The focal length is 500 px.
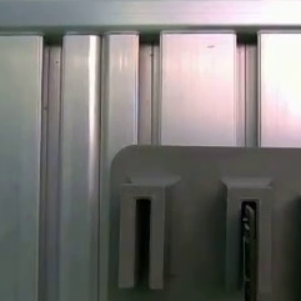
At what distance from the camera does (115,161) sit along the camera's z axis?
0.192 meters

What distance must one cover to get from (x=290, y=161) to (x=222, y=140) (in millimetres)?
27

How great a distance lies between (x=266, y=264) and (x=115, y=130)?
0.252 feet

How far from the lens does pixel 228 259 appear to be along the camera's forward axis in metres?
0.178

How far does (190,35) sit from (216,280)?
95mm

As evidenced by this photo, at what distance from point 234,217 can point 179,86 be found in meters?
0.057

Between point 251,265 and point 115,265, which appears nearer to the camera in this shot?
point 251,265

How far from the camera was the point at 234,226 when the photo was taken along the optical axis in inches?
6.73

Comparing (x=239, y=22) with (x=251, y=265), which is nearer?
(x=251, y=265)

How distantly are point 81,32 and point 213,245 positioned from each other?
0.322ft

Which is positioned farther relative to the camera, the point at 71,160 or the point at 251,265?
the point at 71,160

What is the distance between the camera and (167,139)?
0.636ft

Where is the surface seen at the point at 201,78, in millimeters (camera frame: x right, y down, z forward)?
(20, -28, 193)

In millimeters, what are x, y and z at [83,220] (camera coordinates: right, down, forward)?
(-26, 27, 197)

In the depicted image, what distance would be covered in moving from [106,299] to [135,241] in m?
0.035

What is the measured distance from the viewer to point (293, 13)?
0.625 feet

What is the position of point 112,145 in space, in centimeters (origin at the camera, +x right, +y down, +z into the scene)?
(-1.4, -0.2, 19.6)

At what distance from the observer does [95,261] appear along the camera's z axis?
0.643ft

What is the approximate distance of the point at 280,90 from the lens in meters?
0.190

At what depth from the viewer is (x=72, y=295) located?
197mm

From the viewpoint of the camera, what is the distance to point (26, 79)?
201mm
